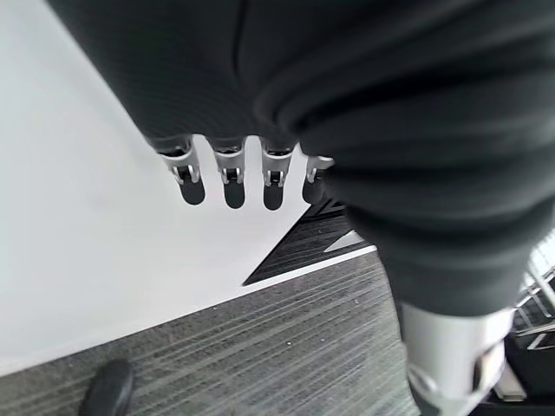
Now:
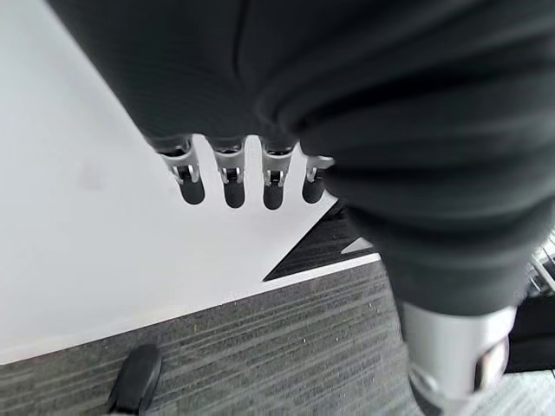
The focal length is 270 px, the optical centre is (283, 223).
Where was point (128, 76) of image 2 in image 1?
on the gripper
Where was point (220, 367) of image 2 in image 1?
[199, 378]
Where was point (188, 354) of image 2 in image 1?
[163, 367]
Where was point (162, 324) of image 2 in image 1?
[135, 336]
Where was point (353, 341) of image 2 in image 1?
[339, 341]
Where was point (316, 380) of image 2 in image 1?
[301, 385]
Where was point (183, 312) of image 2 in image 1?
[158, 321]
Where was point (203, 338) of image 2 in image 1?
[180, 348]
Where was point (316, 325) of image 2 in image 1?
[301, 326]
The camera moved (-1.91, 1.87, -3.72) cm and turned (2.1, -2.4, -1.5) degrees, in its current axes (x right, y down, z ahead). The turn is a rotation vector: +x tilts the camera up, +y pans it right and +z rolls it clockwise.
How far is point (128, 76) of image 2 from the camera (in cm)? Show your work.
In image 1: it moves with the camera, so can't triangulate
Depth by eye ≈ 6.9 cm
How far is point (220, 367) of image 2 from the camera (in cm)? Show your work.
In image 1: (199, 378)
Lens distortion: small
With the camera's turn undone = (199, 378) rotated by (-2.1, 2.4, 1.5) degrees = (205, 387)
Parallax in y = 387 - 367 = 20 px
Pixels from centre = 387 - 223 = 164 px
Depth = (focal length × move down - pixels from centre × move ahead) / parallax = (270 × 1.87 - 164 × (-3.72)) / 20 = (504.9 - (-610.08)) / 20 = 1114.98 / 20 = 55.7 cm
